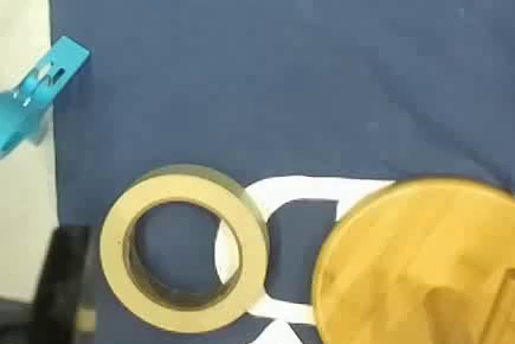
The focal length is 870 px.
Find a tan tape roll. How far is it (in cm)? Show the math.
Position in the image: (180, 184)
Opposite edges: (101, 249), (268, 249)
Apparent size = 268 − 101 = 167 px
Physical size ≈ 11.4 cm
Depth = focal length × physical size / apparent size = 870 × 11.4 / 167 = 59.4 cm
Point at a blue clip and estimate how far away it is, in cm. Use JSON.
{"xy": [6, 121], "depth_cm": 48.8}
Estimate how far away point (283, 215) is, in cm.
58.3
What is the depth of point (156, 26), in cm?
56.6
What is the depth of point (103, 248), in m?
0.596
